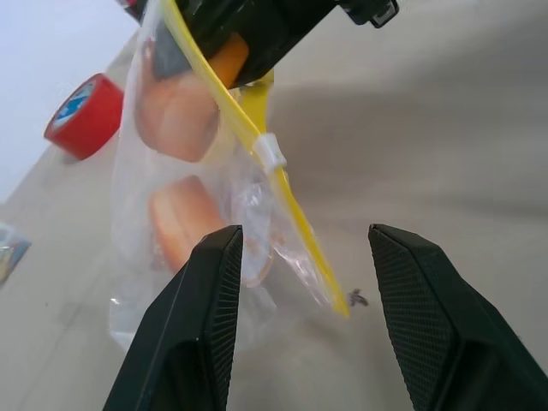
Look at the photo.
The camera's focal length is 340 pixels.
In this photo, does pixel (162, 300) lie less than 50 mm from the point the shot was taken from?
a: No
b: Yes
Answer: a
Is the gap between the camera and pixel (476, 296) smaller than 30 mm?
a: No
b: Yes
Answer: a
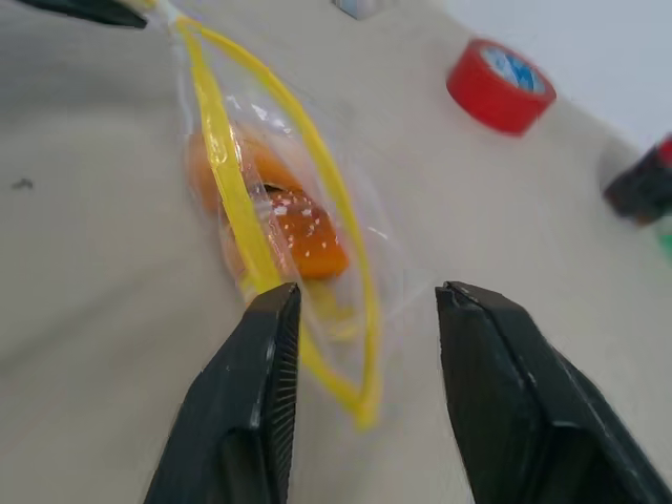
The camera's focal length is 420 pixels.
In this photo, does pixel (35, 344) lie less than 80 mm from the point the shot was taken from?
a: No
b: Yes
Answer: a
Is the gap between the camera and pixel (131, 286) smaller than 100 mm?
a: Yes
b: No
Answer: b
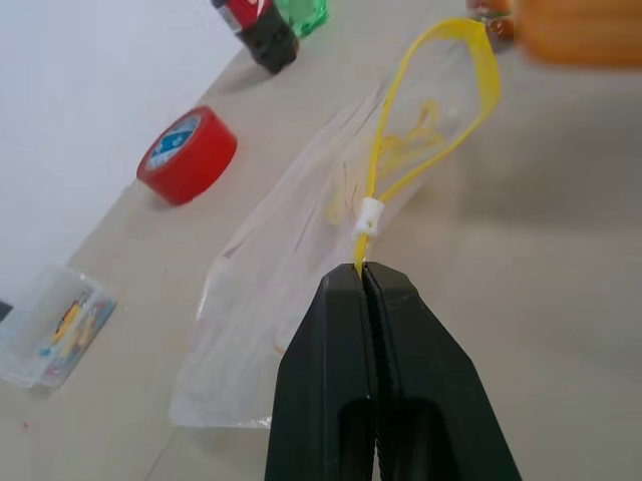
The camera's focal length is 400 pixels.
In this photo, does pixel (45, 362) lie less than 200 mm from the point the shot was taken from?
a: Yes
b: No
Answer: b
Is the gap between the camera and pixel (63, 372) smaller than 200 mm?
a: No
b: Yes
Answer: a
